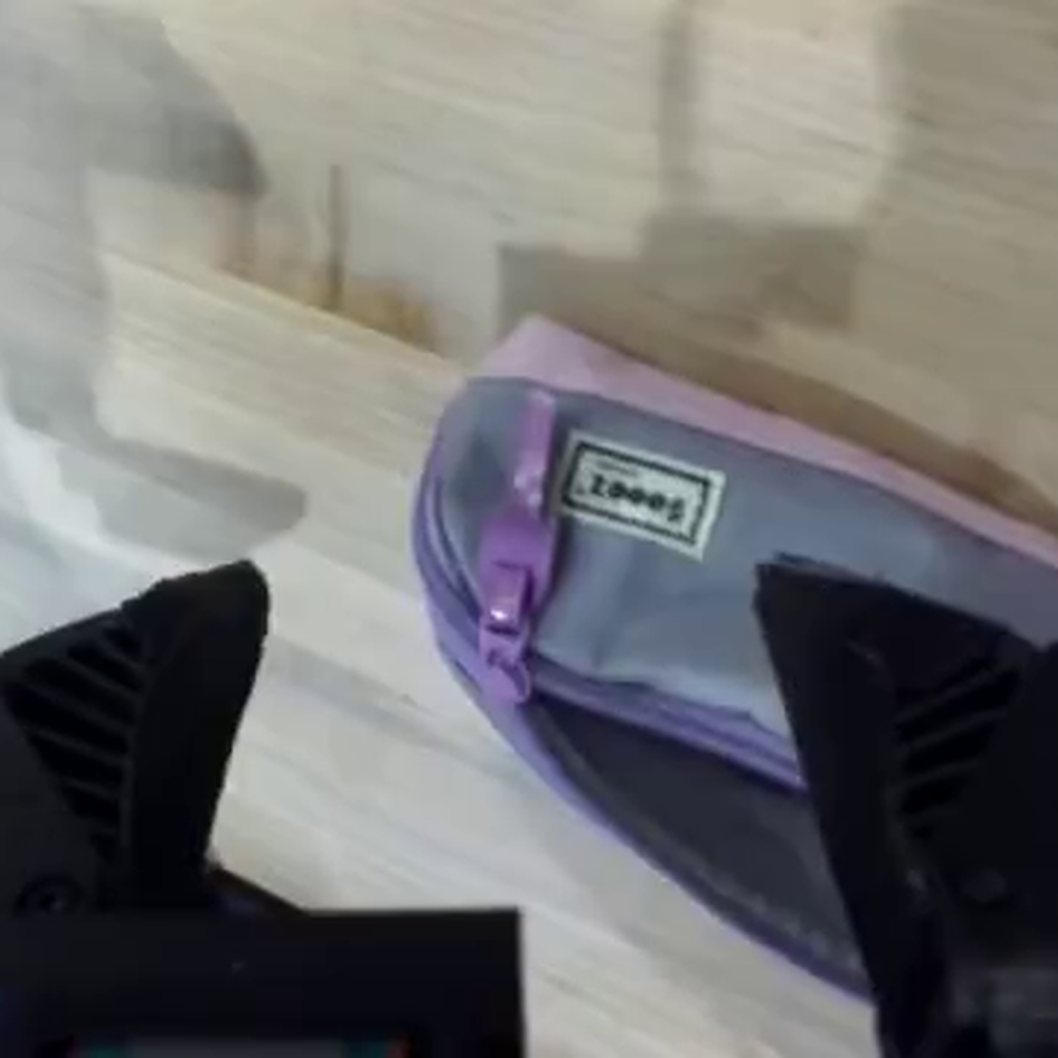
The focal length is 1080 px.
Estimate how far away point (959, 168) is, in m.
0.250
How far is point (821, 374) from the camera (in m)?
0.284
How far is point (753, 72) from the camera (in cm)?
25.7
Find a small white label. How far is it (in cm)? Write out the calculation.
Location: (630, 489)
Edge pixels: (562, 472), (714, 516)
Span in pixels = √((714 − 562)² + (516 − 472)²) = 158 px
Physical span ≈ 3.8 cm
Distance from the camera = focal length × physical span / span in pixels = 1080 × 3.8 / 158 = 26.0 cm
